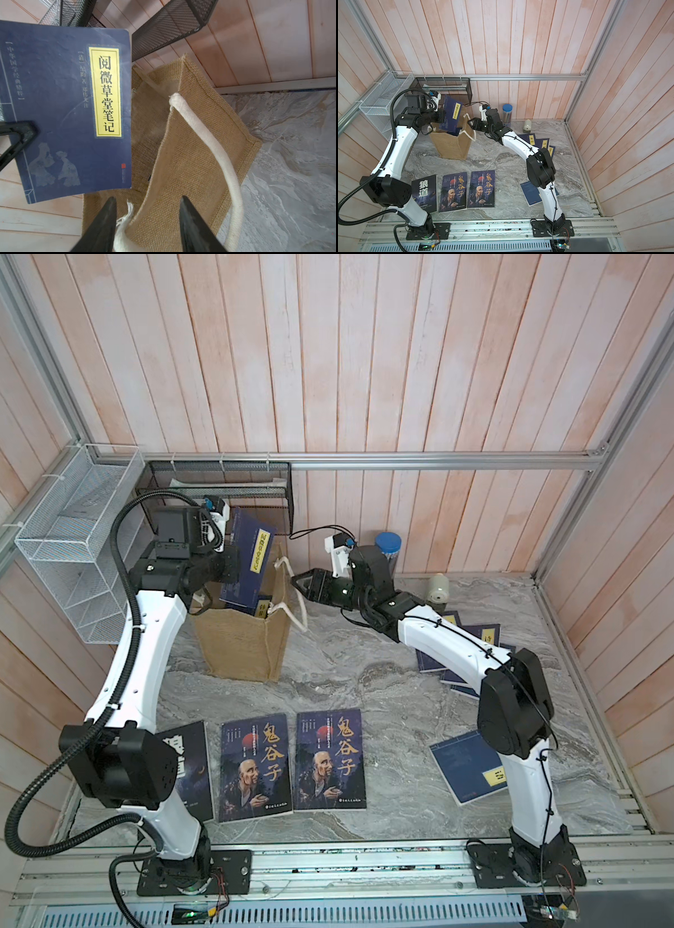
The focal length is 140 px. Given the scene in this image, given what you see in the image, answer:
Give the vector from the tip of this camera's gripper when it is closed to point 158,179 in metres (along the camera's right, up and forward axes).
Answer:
(0.000, -0.010, 0.073)

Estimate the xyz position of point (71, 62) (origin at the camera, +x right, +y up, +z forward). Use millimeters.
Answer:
(-89, 54, 118)

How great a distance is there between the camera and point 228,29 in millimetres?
307

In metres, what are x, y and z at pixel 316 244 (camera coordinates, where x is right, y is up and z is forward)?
(0.191, -0.144, 0.217)

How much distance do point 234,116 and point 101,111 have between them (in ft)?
0.697

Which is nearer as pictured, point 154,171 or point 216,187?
point 154,171

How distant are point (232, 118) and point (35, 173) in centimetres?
27.8

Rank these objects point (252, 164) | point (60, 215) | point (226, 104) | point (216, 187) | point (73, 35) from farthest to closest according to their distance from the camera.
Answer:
point (60, 215), point (252, 164), point (216, 187), point (226, 104), point (73, 35)

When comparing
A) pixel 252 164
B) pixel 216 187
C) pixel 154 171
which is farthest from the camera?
pixel 252 164

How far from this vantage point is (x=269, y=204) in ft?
0.853

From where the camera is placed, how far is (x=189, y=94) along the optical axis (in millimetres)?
180

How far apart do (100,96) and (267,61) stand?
35.4cm

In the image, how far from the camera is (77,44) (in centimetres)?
11.6

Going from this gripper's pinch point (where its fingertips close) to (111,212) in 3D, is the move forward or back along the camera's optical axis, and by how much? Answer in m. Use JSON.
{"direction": "back", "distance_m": 0.017}

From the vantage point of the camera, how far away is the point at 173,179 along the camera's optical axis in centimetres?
19.9

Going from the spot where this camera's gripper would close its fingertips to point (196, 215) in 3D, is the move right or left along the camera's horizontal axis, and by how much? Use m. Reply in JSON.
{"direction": "right", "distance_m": 0.027}

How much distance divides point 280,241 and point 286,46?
1.008 feet

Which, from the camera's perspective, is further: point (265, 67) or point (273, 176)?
point (265, 67)

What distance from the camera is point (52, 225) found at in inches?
18.14

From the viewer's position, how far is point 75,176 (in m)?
0.150

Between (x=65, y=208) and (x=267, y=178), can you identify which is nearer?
(x=267, y=178)

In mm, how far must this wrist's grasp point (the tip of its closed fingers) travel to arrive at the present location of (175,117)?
89

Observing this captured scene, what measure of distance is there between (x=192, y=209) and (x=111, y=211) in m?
0.046

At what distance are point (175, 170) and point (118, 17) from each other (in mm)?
423

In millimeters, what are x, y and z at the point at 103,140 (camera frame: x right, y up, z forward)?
(-73, -15, 149)

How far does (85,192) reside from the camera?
0.159 m

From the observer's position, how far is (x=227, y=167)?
0.553 feet
